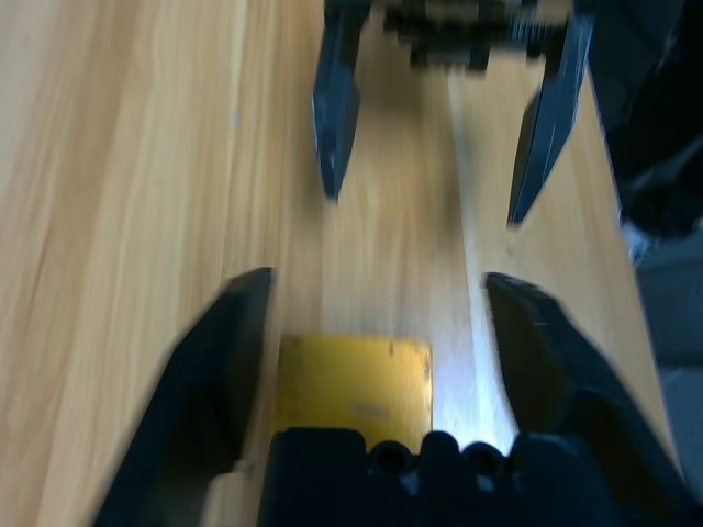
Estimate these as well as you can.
measured distance the surface at <153, 220> to the surface at <511, 478> = 256mm
measured distance the surface at <414, 105> to the surface at <231, 161> = 123mm
measured distance the surface at <10, 231> to the surface at <627, 459> = 330mm
farther target (the surface at <511, 478>, the surface at <153, 220>) = the surface at <153, 220>
